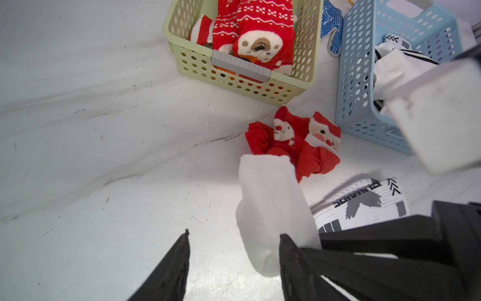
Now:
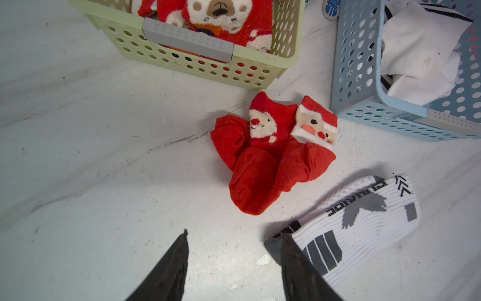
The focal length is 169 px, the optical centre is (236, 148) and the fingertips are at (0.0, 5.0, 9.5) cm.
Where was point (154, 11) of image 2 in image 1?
[209, 43]
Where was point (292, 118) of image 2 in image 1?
[306, 128]
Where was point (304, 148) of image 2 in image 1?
[316, 150]
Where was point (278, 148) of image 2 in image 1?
[296, 149]
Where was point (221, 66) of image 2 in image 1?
[255, 85]
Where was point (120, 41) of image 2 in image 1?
[183, 62]
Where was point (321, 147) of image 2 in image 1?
[329, 151]
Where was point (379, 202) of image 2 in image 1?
[376, 199]
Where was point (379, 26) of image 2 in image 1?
[372, 64]
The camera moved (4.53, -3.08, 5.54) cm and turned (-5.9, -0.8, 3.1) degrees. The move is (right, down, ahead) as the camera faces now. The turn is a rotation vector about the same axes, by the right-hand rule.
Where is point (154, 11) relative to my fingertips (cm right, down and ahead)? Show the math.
In image 1: (209, 43)
Lens distortion: small
With the camera's turn undone = (209, 43) rotated by (5.9, 0.8, -3.1) degrees = (203, 19)
Parallax in x = 203 − 154 = 49 px
Pixels from centre = 203 − 236 = -33 px
Depth = (focal length × move right − pixels from centre × move ahead) ÷ parallax = (169 × 4.53 − (-33) × 5.54) ÷ 49 = (765.57 − (-182.82)) ÷ 49 = 948.39 ÷ 49 = 19.4 cm
Right of the camera ≈ -9.5 cm
Down from the camera ≈ -14.7 cm
Offset = (right, down, depth) − fingertips = (-9.5, -14.7, 19.4) − (0.0, 5.0, 9.5) = (-9.5, -19.7, 9.9) cm
Between the fingers? no
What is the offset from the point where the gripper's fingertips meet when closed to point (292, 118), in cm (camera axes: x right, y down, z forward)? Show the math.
In image 1: (306, 128)
Lens distortion: small
With the camera's turn undone = (306, 128) rotated by (5.9, 0.8, -3.1) degrees = (308, 106)
Parallax in x = 308 − 292 = 16 px
Pixels from centre = 308 − 236 = 72 px
Depth = (focal length × move right − pixels from centre × move ahead) ÷ parallax = (169 × 4.53 − 72 × 5.54) ÷ 16 = (765.57 − 398.88) ÷ 16 = 366.69 ÷ 16 = 22.9 cm
Right of the camera ≈ 7.6 cm
Down from the camera ≈ -3.7 cm
Offset = (right, down, depth) − fingertips = (7.6, -3.7, 22.9) − (0.0, 5.0, 9.5) = (7.6, -8.7, 13.4) cm
Between the fingers? no
